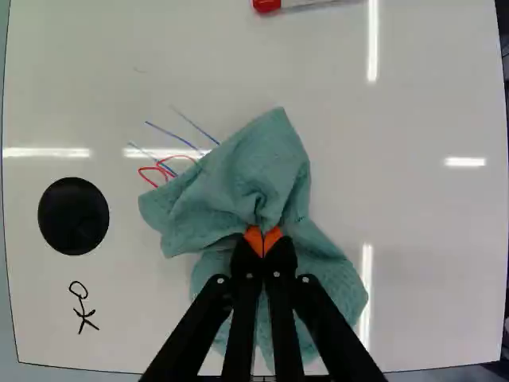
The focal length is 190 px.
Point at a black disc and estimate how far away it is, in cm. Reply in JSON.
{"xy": [72, 216], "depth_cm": 21.7}
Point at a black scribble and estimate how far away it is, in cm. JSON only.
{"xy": [83, 308], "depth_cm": 22.1}
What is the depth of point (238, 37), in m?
0.209
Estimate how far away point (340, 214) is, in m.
0.213
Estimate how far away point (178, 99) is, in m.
0.213
